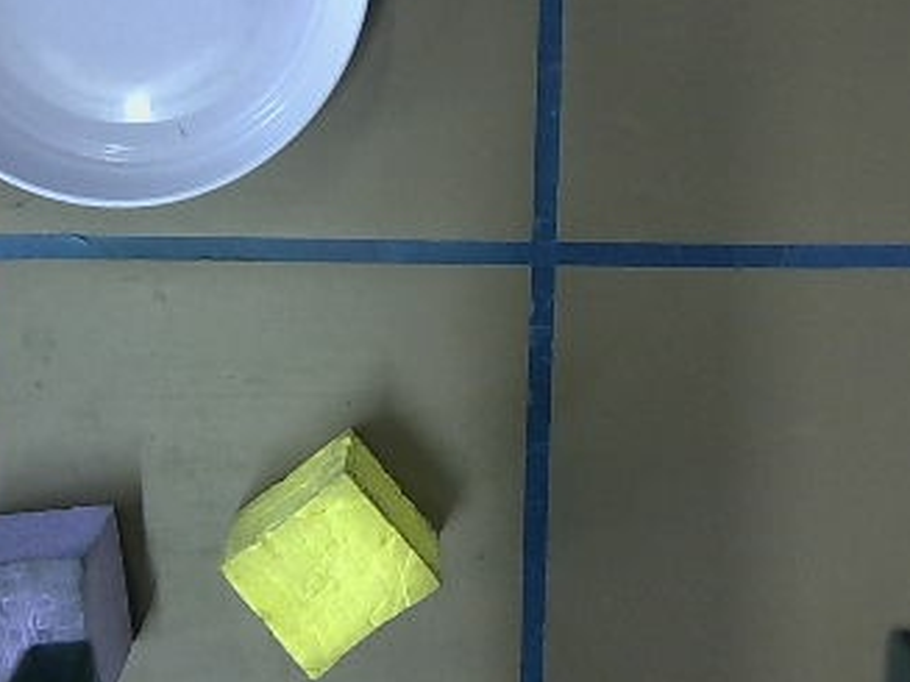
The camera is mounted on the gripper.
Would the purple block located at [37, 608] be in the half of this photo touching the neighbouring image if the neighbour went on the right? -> No.
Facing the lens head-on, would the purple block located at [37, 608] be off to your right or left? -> Right.
